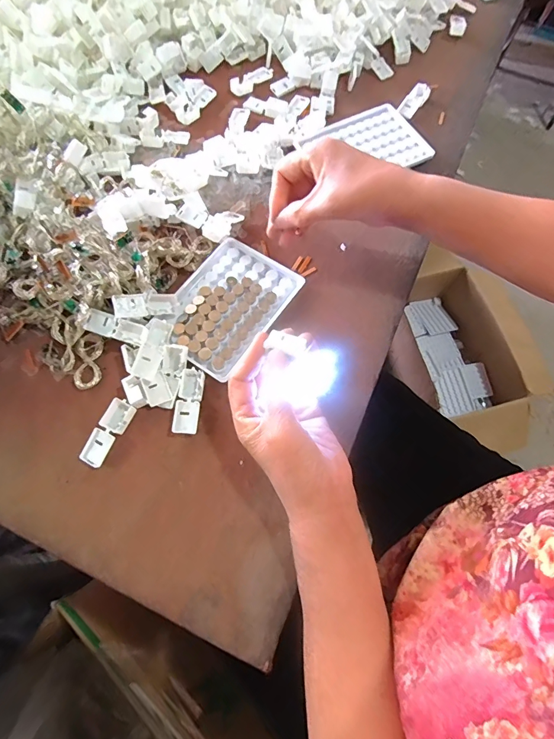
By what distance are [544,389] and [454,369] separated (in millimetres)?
211

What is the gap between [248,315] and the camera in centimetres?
36.2

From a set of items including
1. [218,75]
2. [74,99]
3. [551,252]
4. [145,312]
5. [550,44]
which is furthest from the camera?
[550,44]

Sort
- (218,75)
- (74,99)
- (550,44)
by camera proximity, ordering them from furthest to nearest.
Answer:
(550,44), (218,75), (74,99)

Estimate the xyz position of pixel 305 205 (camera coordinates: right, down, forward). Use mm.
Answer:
(23, -133, 317)

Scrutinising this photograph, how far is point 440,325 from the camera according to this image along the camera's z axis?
1.145 meters

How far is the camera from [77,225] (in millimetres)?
369

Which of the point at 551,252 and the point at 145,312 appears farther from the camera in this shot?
the point at 145,312

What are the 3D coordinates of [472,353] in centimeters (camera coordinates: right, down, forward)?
(55.8, -4.5, 111.4)

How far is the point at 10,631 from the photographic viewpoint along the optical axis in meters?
0.635

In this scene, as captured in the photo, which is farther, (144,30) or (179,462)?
(144,30)

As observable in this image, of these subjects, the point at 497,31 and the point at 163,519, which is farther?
the point at 497,31

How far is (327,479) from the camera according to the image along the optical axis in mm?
263

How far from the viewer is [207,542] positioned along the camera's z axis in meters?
0.296

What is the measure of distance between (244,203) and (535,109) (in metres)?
1.801

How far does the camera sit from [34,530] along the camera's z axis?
29.9 cm

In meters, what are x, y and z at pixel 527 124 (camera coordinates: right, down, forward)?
(0.976, -0.953, 1.521)

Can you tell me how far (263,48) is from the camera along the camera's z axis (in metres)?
0.516

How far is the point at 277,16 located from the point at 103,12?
214 mm

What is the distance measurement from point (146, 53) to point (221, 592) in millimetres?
607

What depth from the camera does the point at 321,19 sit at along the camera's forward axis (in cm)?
47.4

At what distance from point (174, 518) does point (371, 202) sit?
28.7cm

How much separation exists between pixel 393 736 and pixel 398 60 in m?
0.689
